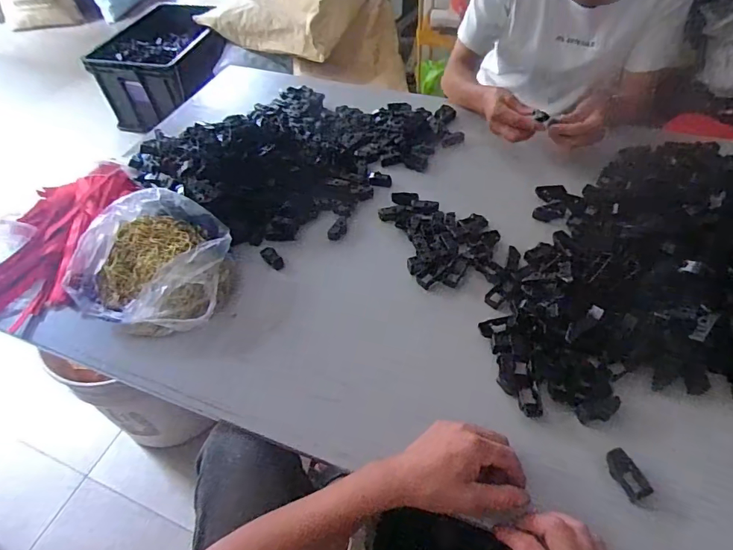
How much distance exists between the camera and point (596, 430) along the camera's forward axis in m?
0.516

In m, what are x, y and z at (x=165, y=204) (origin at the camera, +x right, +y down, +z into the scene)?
(-0.294, -0.104, 0.665)

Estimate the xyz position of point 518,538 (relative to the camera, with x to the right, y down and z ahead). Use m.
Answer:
(0.144, 0.248, 0.422)

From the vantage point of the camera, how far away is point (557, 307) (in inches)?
22.60

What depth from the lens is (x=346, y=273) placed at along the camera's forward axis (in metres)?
0.666

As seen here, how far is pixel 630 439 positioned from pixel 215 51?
1892 mm

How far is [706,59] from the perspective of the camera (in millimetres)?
1437

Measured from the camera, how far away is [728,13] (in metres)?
1.345

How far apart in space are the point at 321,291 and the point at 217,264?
151mm

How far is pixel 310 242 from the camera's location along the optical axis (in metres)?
0.711

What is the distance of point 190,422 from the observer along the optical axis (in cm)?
101.2

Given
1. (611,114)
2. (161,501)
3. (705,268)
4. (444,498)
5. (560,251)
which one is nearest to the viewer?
(444,498)

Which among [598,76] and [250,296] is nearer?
[250,296]

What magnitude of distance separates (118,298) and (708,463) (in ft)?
2.503

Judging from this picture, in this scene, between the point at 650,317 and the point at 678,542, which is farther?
the point at 650,317

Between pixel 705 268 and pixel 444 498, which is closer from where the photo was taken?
pixel 444 498

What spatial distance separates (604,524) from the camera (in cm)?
48.3

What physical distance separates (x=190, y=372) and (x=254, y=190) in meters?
0.296

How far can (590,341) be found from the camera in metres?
0.554

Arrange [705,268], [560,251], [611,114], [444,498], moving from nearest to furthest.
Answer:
[444,498] → [705,268] → [560,251] → [611,114]

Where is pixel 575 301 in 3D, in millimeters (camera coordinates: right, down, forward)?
(270, 34, 579)

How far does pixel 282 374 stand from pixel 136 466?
2.182 ft

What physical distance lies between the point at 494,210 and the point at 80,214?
67.3 centimetres
